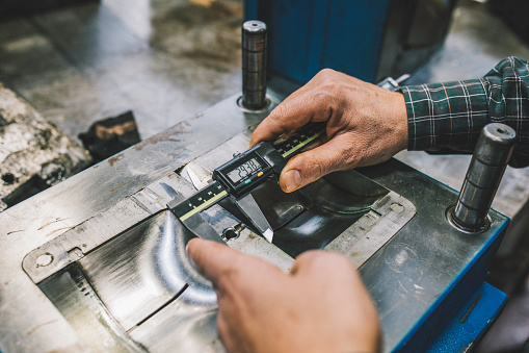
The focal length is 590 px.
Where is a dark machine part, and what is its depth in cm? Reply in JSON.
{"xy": [483, 176], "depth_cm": 43.4}
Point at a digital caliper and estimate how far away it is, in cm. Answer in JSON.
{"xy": [250, 177], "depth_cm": 46.6}
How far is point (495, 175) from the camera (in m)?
0.432
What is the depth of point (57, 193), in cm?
48.8
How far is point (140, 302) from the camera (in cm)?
44.9
